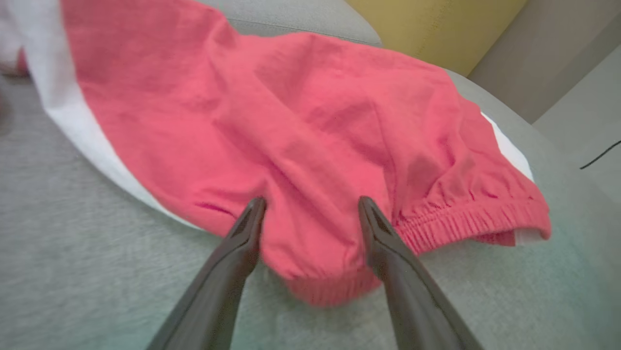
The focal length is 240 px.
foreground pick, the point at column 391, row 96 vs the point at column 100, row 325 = point at column 100, row 325
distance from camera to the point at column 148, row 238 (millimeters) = 99
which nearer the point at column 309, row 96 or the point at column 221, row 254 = point at column 221, row 254
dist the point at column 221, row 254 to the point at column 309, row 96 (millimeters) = 110
